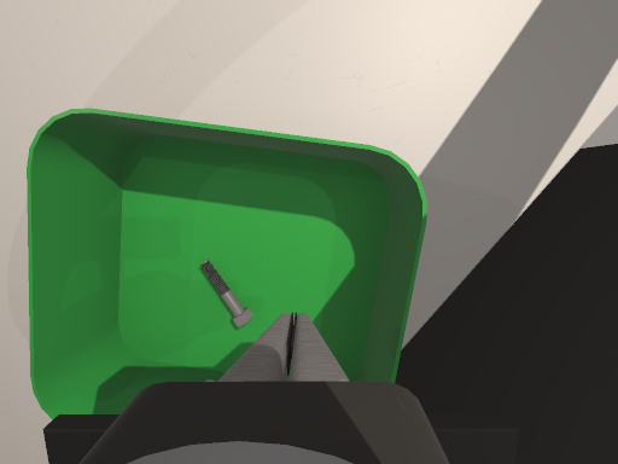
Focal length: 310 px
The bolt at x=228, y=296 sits 261mm from the camera.
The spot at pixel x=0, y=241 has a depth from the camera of 279mm.
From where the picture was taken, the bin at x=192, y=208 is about 262mm away.
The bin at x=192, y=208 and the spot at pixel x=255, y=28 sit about 152mm from each other.
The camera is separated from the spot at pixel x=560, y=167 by 246mm.
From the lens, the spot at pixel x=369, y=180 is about 252mm away.
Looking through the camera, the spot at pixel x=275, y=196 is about 257mm away.
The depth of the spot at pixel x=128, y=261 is 273mm.
